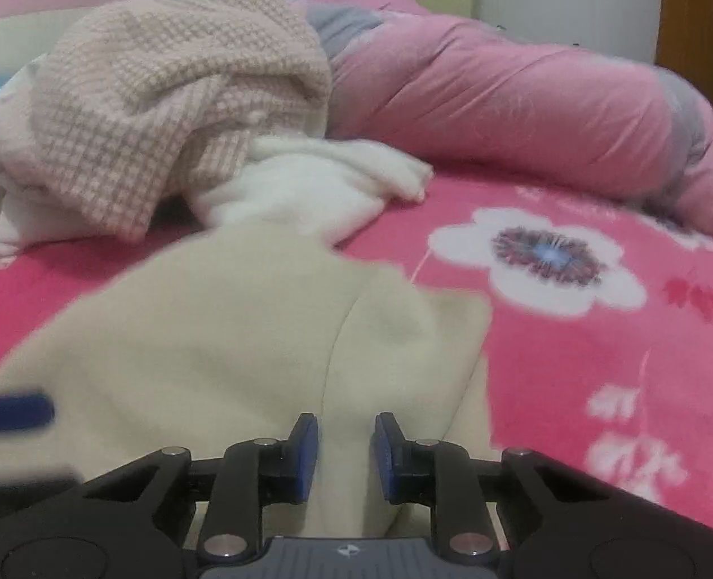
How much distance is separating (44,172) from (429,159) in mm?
519

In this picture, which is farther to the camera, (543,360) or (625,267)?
(625,267)

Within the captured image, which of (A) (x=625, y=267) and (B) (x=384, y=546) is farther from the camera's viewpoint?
(A) (x=625, y=267)

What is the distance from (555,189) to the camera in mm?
609

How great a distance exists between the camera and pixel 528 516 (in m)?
0.07

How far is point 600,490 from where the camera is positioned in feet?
0.22

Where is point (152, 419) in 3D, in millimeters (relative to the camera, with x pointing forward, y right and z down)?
(124, -68, 42)

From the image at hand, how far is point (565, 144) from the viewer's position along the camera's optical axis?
0.55m

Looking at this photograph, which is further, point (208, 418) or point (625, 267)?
point (625, 267)

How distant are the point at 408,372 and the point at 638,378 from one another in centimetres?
21.2

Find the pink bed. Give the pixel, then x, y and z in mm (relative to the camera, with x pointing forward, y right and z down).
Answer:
(634, 387), at (244, 194, 64)

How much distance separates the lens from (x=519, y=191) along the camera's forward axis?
1.904ft

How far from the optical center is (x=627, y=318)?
326 millimetres

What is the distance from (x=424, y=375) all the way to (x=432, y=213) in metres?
0.35

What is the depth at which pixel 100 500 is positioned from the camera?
58 millimetres

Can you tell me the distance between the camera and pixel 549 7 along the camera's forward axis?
1732 millimetres

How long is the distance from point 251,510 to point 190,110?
0.35 m

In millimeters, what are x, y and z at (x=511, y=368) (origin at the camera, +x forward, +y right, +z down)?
(255, 99, 49)
